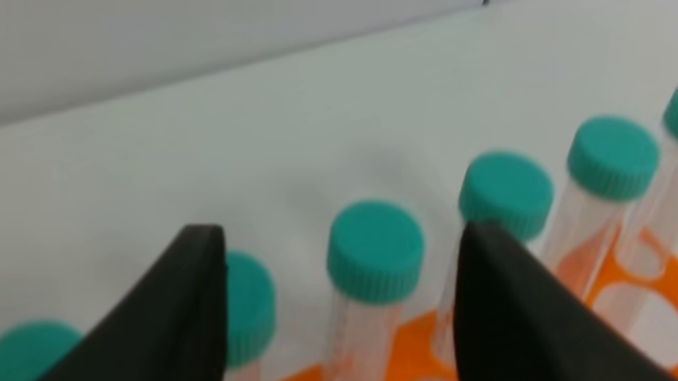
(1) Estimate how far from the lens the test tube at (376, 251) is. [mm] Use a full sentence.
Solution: The range from the camera to the test tube at (376, 251) is 174 millimeters.
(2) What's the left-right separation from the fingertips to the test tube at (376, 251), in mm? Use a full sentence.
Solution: Compared with the fingertips, the test tube at (376, 251) sits off to the side by 8 millimeters to the right.
